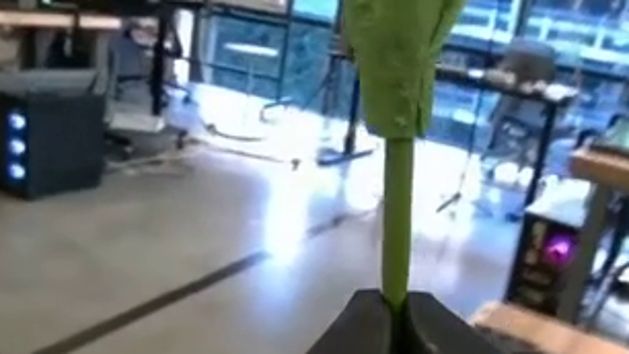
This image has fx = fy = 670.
Looking through the camera, the surface at (453, 167) is about 4.23 meters away.
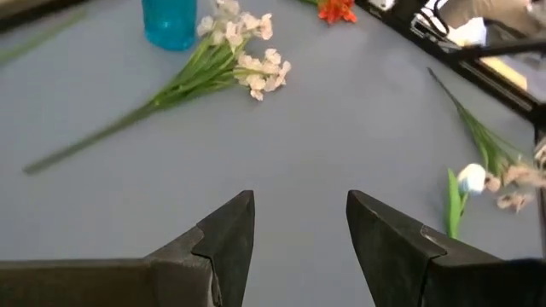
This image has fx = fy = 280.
Looking through the camera, the surface at (240, 154) is about 0.32 meters away.
